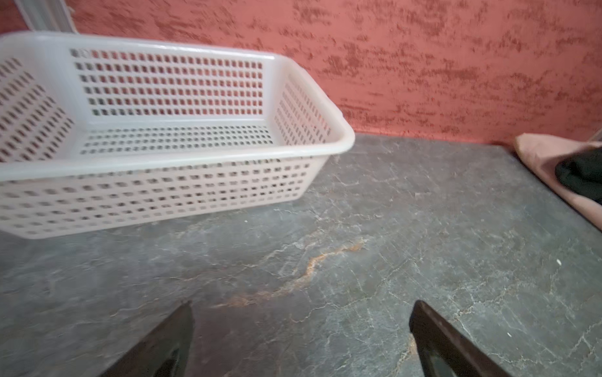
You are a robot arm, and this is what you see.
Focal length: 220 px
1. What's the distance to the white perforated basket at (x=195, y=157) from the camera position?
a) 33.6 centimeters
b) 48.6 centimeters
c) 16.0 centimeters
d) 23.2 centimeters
c) 16.0 centimeters
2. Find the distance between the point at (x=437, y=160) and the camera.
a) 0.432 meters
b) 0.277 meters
a) 0.432 meters
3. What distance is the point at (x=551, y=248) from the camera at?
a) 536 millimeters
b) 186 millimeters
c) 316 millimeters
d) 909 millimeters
c) 316 millimeters
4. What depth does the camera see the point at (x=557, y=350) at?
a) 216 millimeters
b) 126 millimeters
a) 216 millimeters
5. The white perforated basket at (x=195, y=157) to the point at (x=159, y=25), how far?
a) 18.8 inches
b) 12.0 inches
b) 12.0 inches
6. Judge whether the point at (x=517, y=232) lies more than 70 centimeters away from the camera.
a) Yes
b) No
b) No
